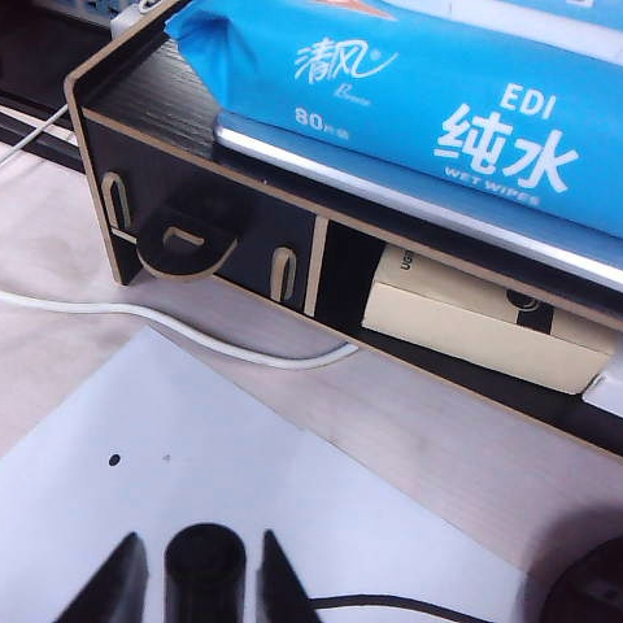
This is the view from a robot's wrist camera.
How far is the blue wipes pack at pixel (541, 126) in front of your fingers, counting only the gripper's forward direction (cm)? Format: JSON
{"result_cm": 10.1}
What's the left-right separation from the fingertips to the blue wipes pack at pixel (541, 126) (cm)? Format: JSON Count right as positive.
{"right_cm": 8.2}
